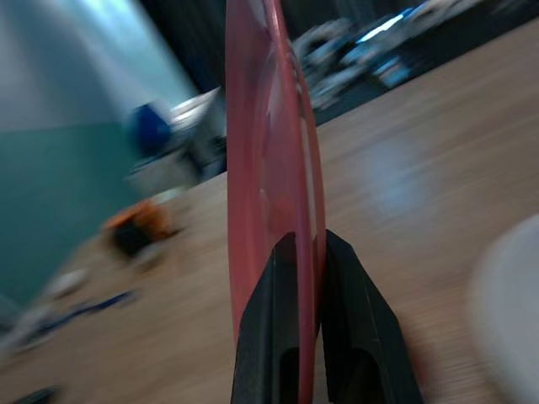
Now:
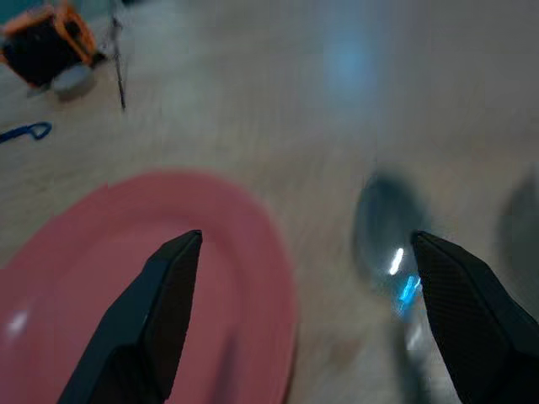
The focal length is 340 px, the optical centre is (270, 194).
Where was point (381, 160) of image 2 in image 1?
hidden
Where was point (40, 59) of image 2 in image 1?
[128, 241]
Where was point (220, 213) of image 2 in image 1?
hidden
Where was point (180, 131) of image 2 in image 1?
[227, 288]
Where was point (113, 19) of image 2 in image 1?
[178, 202]
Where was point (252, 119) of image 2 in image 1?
hidden
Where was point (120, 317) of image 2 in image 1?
on the gripper
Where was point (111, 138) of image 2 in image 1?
[177, 298]
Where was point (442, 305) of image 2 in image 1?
on the gripper
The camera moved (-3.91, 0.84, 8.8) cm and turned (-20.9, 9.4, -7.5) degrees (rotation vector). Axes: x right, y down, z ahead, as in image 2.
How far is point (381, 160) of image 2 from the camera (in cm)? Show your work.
In image 1: hidden, so can't triangulate
Depth by eye ≈ 21.0 cm
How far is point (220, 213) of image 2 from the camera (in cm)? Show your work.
In image 1: hidden, so can't triangulate
Depth by eye ≈ 20.5 cm
